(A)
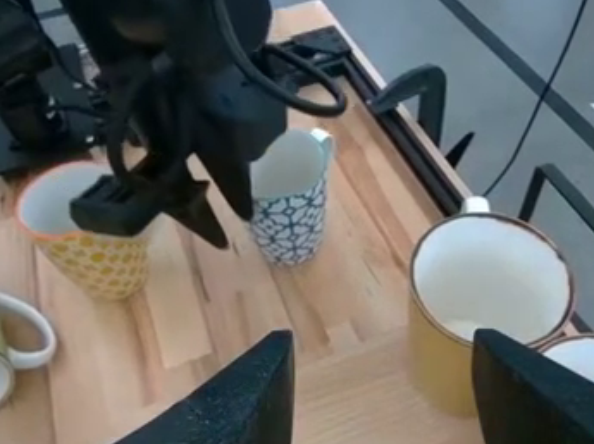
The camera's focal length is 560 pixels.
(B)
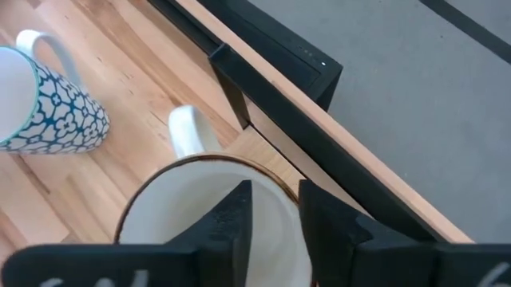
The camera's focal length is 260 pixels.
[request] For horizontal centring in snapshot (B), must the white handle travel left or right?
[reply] right
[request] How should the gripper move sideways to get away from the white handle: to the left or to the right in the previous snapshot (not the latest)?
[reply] right
